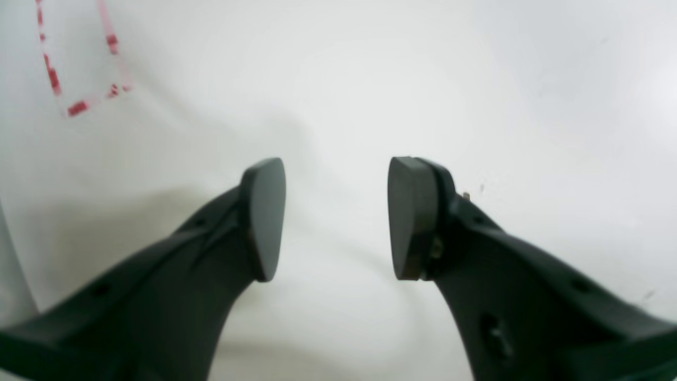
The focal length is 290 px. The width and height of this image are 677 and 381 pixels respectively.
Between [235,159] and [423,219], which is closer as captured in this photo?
[423,219]

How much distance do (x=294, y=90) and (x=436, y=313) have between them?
18.2cm

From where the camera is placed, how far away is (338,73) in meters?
0.19

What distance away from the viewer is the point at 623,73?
15.4 cm

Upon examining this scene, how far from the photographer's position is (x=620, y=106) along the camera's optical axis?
6.16 inches

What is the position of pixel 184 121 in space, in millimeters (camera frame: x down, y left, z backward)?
(-57, 126, -226)

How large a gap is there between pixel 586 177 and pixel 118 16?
0.35 meters

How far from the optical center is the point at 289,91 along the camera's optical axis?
0.20m

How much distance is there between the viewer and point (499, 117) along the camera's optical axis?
17.2 cm

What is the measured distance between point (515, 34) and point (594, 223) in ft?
0.39

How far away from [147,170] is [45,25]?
0.540 feet

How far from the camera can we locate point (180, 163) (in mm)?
234

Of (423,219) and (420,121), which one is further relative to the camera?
(420,121)

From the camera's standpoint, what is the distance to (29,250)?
0.981 ft

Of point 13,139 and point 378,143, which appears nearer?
point 378,143

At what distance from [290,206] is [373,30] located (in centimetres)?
13.0

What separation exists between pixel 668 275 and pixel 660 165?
6.5 cm

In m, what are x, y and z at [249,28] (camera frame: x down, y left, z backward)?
(-0.116, 0.067, -0.201)

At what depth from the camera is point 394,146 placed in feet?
0.61

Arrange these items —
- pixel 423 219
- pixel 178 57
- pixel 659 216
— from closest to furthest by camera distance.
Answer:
pixel 423 219 → pixel 659 216 → pixel 178 57

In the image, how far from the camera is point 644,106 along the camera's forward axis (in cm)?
15.4

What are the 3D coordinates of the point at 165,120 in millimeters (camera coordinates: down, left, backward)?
(-59, 144, -231)

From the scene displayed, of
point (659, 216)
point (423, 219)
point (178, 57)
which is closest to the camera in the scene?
point (423, 219)
